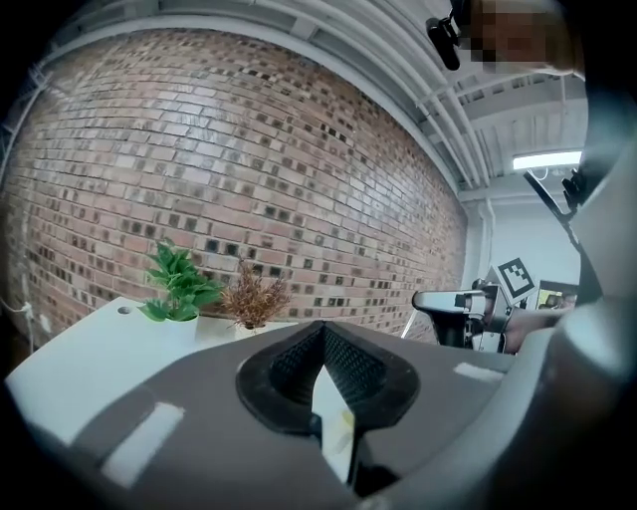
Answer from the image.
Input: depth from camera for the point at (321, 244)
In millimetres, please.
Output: 711mm
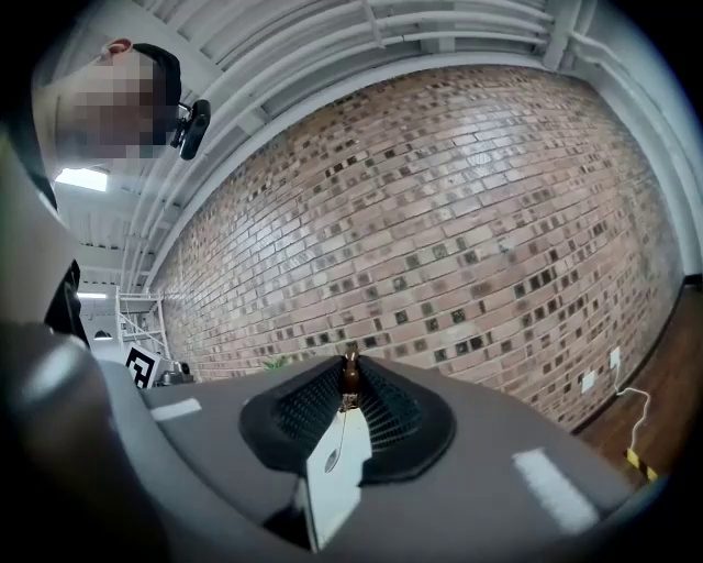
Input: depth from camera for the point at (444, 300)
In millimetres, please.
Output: 540mm
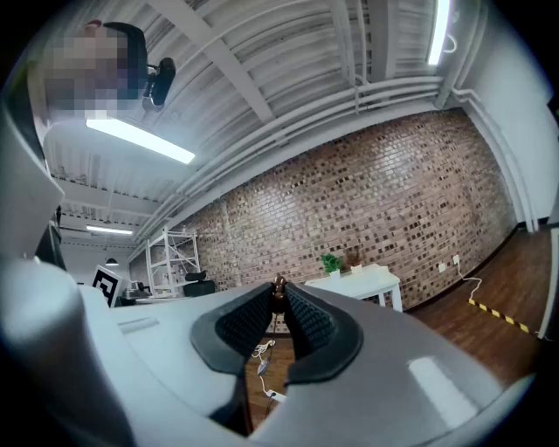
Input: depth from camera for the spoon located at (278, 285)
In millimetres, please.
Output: 105mm
